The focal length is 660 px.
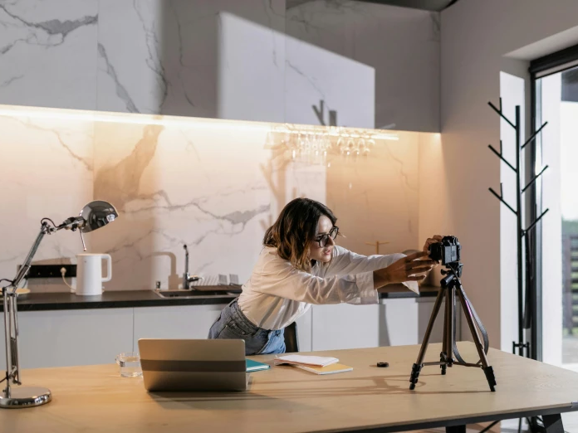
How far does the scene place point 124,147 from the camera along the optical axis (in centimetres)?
392

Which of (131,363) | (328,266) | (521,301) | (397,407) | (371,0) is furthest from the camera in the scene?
(371,0)

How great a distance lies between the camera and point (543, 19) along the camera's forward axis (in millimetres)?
3303

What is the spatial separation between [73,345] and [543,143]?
2727 millimetres

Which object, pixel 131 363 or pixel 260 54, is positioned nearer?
pixel 131 363

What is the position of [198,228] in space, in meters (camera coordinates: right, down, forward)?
(-0.55, 0.07, 4.04)

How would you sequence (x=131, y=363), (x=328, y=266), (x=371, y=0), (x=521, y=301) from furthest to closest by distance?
(x=371, y=0) > (x=521, y=301) > (x=328, y=266) > (x=131, y=363)

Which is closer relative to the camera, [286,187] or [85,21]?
[85,21]

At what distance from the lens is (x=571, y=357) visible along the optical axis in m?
3.48

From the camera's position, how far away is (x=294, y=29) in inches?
155

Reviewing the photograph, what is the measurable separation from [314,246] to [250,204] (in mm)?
1675

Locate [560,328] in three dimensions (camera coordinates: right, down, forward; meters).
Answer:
(1.47, 0.61, 3.56)

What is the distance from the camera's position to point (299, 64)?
12.9ft

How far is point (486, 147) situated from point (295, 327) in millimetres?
1639

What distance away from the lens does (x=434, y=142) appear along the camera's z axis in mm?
4336

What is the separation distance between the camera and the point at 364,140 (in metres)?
4.36

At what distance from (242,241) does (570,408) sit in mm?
2573

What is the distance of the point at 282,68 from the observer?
3878 millimetres

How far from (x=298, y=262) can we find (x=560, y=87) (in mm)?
1984

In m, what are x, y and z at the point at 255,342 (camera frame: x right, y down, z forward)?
(-0.13, 0.50, 2.63)

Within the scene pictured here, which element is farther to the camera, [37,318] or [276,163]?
[276,163]

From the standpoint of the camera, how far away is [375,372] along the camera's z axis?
218 centimetres

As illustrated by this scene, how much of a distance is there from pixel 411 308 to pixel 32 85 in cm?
243
